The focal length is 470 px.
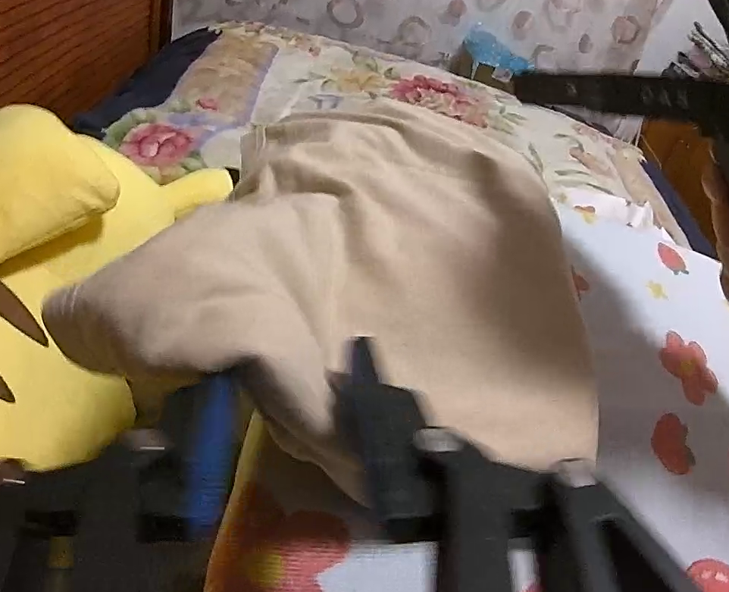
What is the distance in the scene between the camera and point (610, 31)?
159.0 cm

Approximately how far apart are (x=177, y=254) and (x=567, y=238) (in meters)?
0.236

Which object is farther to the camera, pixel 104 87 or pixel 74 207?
pixel 104 87

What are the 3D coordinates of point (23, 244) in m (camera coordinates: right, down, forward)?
(-0.223, -0.029, 0.248)

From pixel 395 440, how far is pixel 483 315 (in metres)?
0.093

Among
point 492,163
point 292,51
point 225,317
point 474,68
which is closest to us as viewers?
point 225,317

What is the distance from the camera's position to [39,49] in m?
0.505

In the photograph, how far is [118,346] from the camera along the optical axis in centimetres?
9.2

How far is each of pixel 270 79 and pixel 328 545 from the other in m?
0.935

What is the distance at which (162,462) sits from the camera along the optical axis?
6.9 cm

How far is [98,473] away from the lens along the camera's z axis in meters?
0.062

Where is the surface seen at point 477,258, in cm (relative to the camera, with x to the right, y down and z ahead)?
(4.3, -1.4, 17.5)

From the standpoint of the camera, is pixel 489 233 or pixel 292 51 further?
pixel 292 51

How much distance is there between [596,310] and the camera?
0.226 metres

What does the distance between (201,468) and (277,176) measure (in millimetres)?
117

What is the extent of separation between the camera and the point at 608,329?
0.218 metres

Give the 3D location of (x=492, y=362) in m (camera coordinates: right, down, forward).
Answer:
(0.044, 0.023, 0.156)

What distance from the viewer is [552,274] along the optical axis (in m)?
0.184

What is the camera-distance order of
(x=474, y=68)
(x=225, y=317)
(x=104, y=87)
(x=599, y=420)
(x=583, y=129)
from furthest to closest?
(x=474, y=68) → (x=583, y=129) → (x=104, y=87) → (x=599, y=420) → (x=225, y=317)

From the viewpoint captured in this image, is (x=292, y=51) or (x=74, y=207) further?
(x=292, y=51)

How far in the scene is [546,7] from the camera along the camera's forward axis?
1.573 metres

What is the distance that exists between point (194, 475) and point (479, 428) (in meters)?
0.097

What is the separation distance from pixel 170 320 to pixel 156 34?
1109mm
